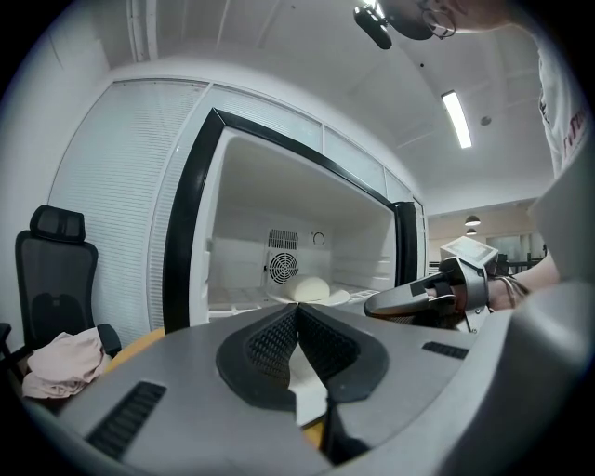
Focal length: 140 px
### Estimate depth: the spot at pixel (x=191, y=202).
I'd say 9.1 centimeters.

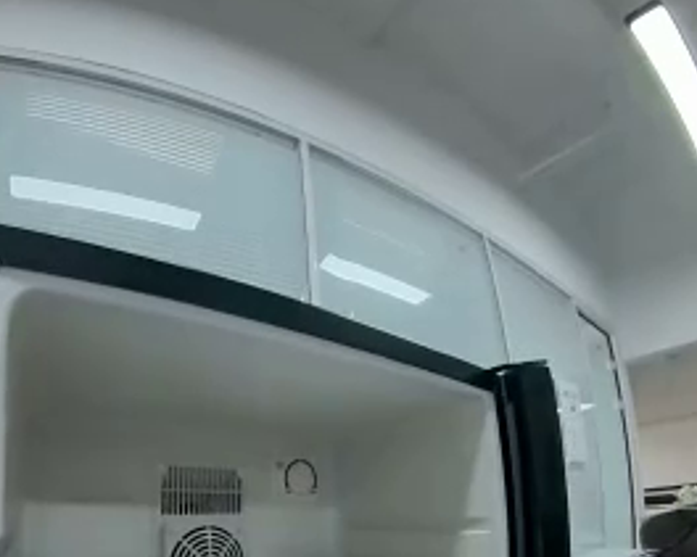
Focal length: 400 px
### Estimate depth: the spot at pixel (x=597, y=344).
I'd say 293.7 centimeters.

